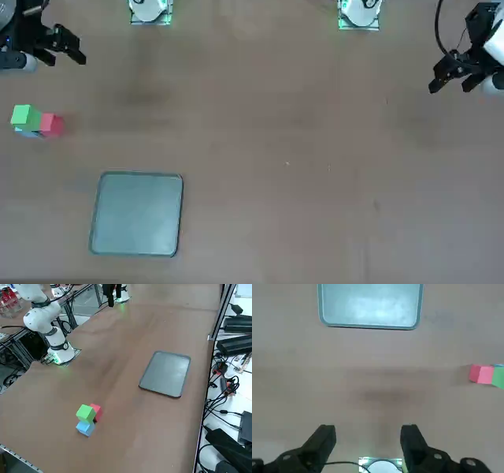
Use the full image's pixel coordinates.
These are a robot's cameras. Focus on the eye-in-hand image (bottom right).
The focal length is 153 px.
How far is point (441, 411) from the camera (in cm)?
62.0
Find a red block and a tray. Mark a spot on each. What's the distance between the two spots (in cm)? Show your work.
Red block: pixel (481, 374), depth ≈ 51.6 cm
Tray: pixel (370, 306), depth ≈ 52.2 cm
Difference across the image ≈ 44.9 cm
Depth difference = 52.2 - 51.6 = 0.6 cm
Total distance = sqrt(difference across the image^2 + depth difference^2) = sqrt(44.9^2 + 0.6^2) = 44.9 cm
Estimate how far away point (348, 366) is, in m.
0.58
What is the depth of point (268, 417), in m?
0.66
